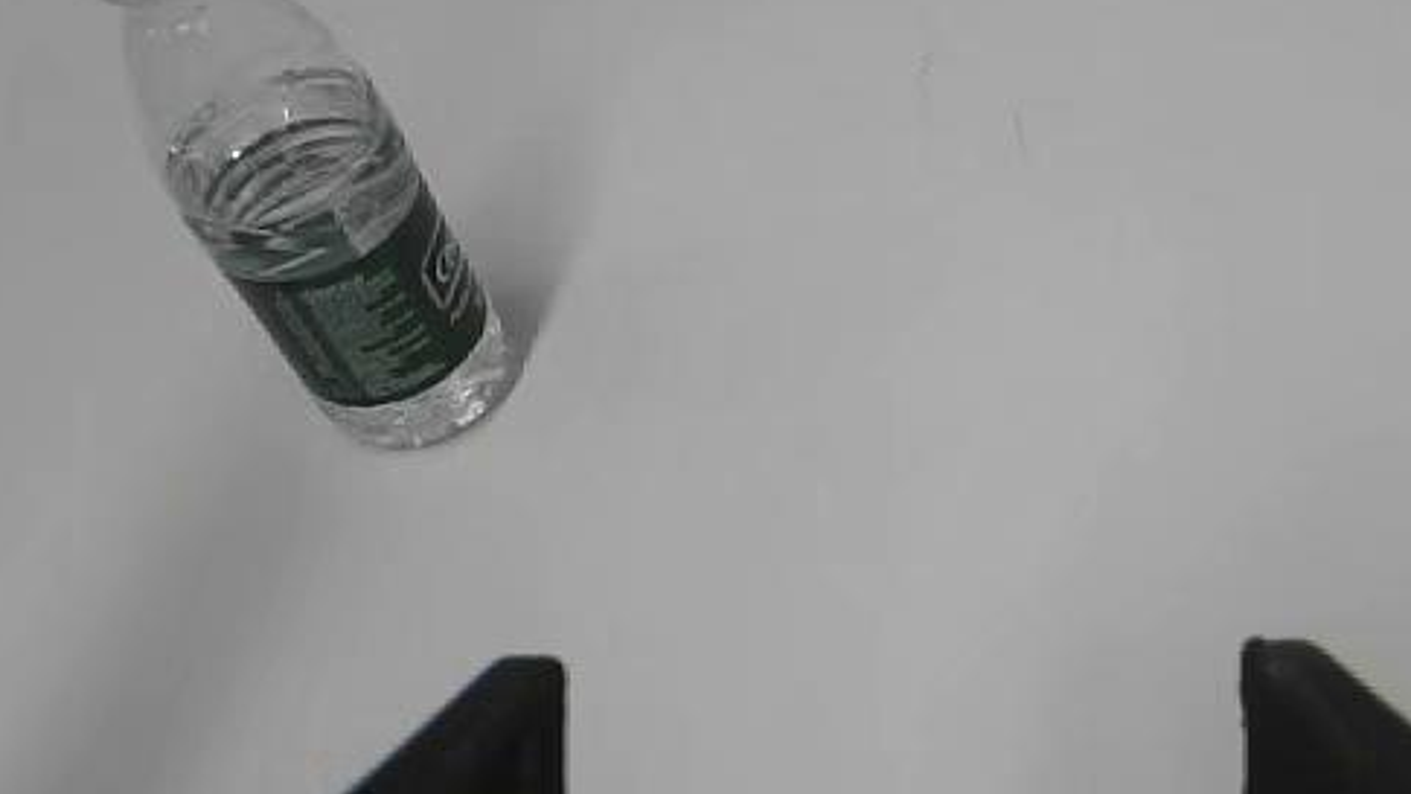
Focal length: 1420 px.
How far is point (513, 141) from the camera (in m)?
0.512
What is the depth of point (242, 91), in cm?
32.3
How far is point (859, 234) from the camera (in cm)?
46.7
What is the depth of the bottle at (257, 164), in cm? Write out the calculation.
Physical span ~ 5.4 cm
Opposite edges: (176, 211), (378, 96)
Span in the image = sqrt((378 - 176)**2 + (211 - 96)**2) = 232 px
Distance from the camera = focal length * physical span / span in the image = 1420 * 5.4 / 232 = 33.1 cm
